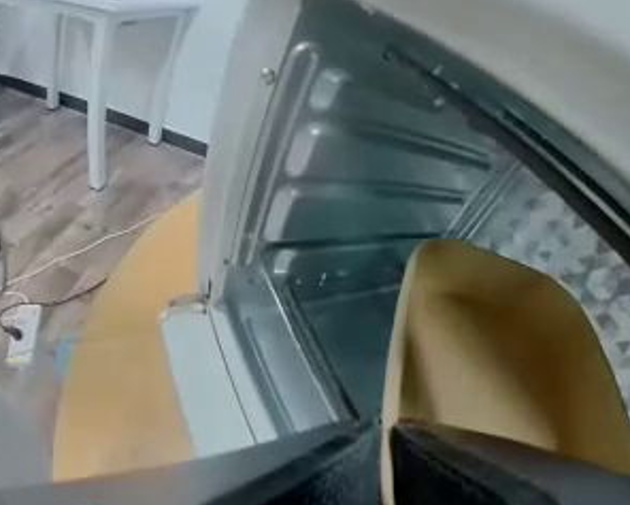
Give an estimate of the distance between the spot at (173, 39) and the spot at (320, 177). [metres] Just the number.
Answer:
1.694
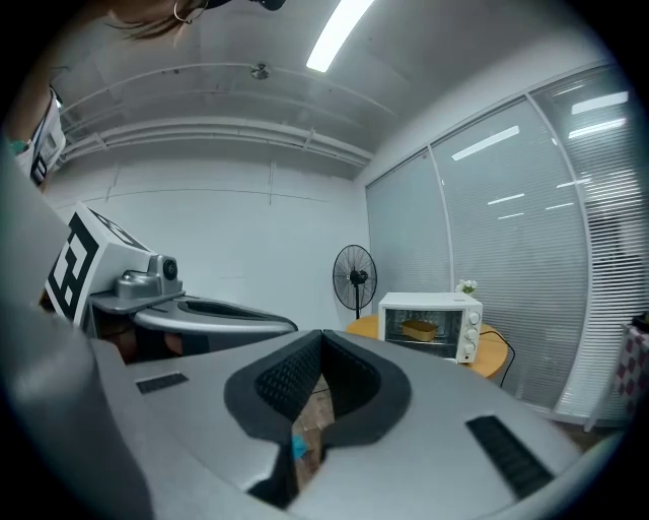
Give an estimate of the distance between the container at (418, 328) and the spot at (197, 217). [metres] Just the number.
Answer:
2.292
